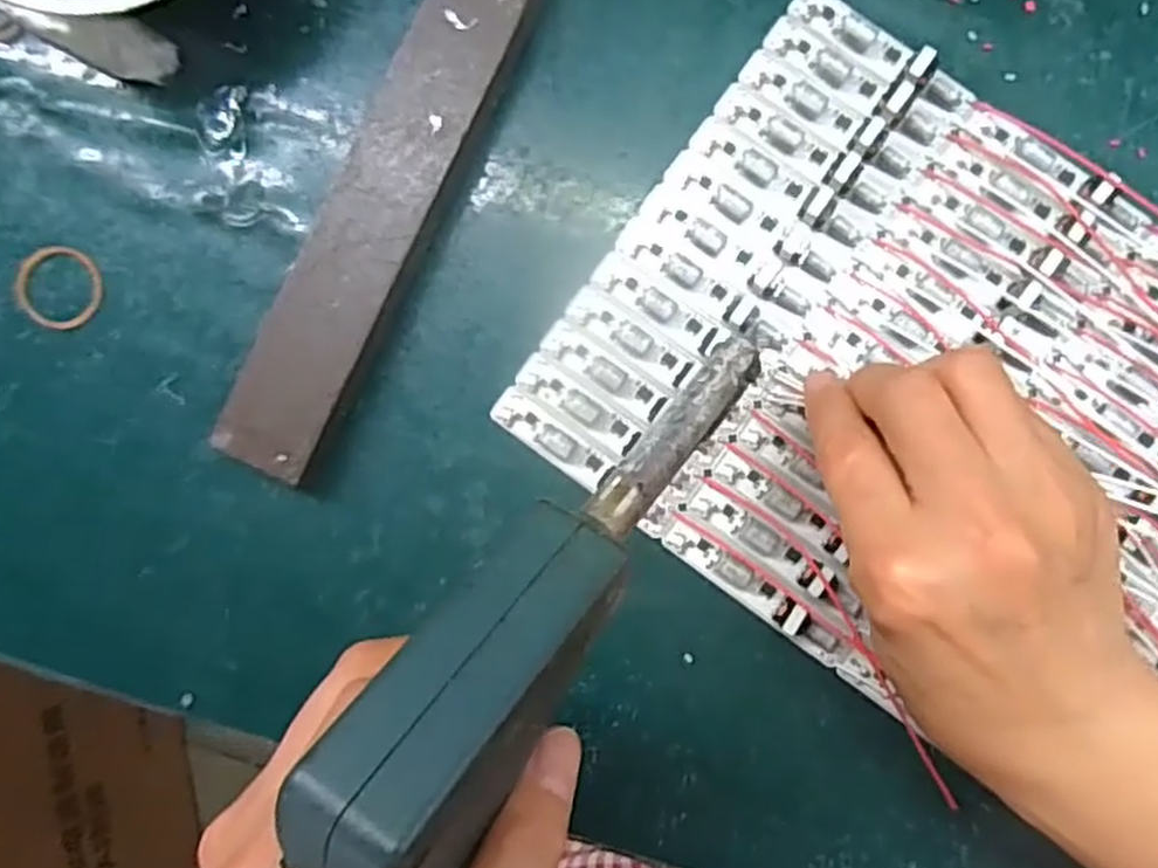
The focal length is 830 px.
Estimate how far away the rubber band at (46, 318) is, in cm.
30.7
